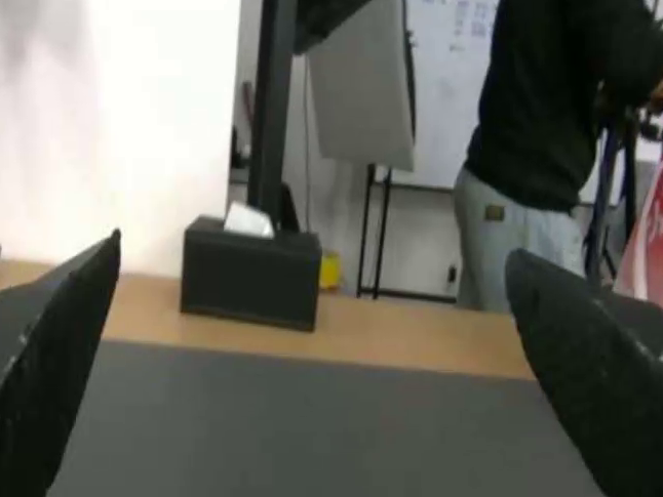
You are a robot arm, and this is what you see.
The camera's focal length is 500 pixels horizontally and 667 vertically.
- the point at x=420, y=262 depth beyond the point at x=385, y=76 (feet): 4.3
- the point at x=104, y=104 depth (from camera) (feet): 2.6
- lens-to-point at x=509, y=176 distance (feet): 4.8
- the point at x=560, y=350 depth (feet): 0.4
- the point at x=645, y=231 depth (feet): 1.9
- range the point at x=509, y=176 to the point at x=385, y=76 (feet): 2.1
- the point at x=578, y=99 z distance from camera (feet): 4.6
